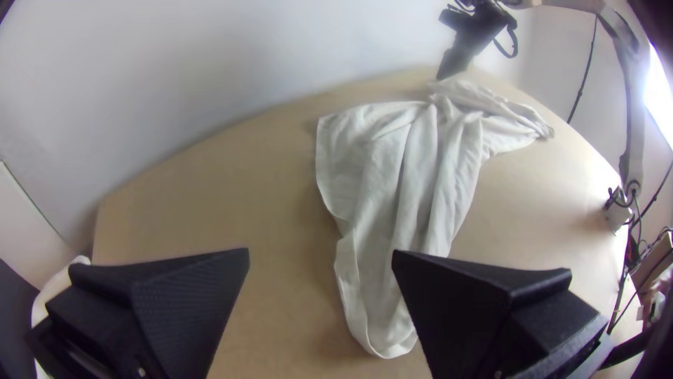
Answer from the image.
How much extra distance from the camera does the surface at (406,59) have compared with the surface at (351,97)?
18.0cm

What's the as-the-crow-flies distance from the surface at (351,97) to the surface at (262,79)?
22.4cm

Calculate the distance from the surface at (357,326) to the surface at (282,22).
60.3cm

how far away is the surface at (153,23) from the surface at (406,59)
75.6cm

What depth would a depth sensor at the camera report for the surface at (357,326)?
22.0cm

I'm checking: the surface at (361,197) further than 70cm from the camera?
no

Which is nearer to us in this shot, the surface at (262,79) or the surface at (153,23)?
the surface at (153,23)

